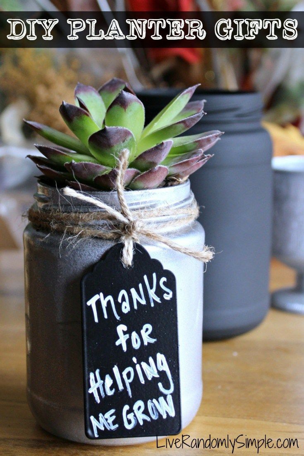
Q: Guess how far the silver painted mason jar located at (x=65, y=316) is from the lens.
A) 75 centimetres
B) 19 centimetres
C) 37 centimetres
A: C) 37 centimetres
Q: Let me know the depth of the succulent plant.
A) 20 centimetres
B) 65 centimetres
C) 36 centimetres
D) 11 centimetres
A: C) 36 centimetres
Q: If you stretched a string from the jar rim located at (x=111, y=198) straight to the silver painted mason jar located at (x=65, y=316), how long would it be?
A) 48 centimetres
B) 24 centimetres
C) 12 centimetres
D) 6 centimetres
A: D) 6 centimetres
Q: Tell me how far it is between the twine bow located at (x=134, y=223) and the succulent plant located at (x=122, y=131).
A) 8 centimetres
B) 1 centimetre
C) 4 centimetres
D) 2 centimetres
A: C) 4 centimetres
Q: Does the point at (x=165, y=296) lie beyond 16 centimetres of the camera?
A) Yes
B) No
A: A) Yes
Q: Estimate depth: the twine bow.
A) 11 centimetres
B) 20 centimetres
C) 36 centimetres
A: C) 36 centimetres
